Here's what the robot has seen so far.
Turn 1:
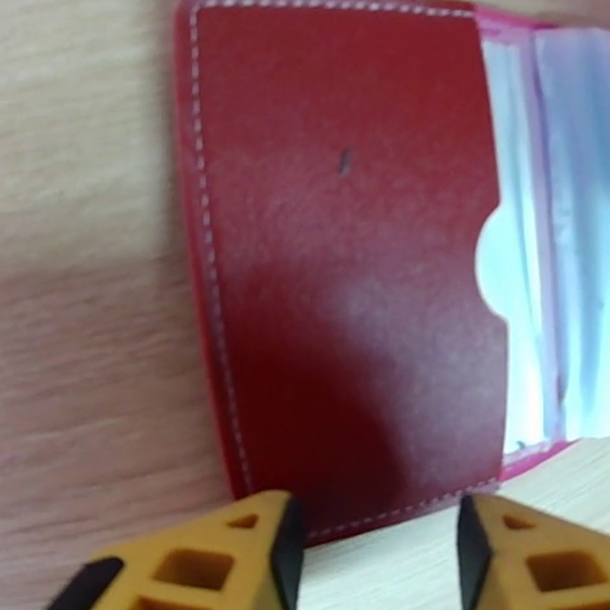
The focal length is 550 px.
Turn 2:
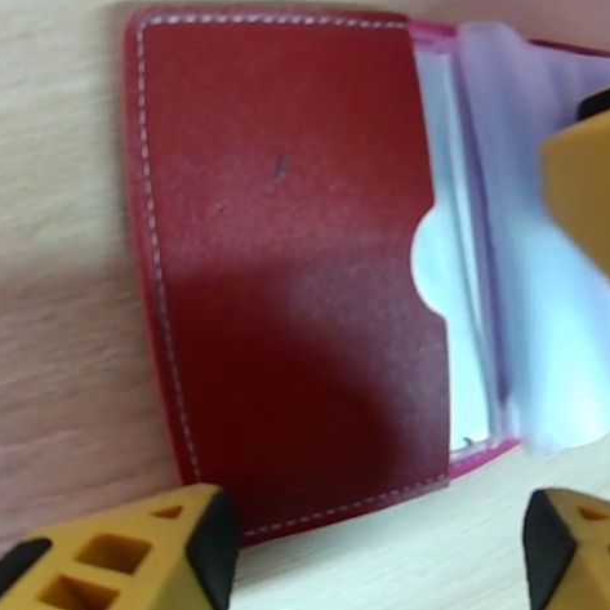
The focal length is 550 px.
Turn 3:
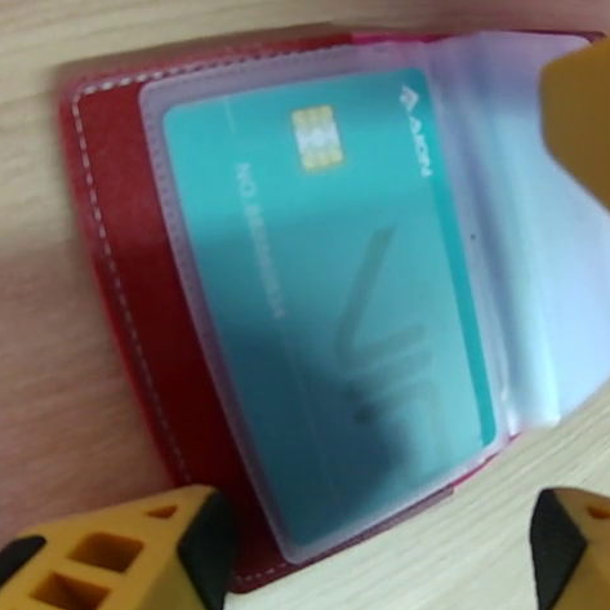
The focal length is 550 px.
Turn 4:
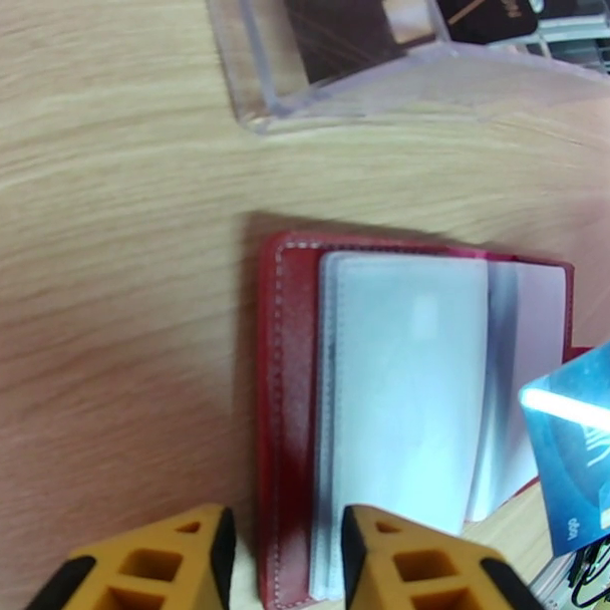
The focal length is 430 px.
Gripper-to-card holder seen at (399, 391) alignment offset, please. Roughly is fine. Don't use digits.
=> right one inch / up one inch
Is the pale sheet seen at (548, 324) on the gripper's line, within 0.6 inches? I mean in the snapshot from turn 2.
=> no
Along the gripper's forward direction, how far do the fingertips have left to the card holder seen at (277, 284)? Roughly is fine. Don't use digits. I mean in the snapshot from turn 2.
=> one inch
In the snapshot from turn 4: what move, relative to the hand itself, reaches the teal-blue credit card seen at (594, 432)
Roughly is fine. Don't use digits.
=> right four inches / up zero inches / forward one inch
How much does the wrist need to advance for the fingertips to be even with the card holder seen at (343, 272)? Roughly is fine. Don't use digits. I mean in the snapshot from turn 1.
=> one inch
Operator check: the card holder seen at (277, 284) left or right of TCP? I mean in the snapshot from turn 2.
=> left
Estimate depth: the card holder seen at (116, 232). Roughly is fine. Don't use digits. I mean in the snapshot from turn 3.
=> three inches
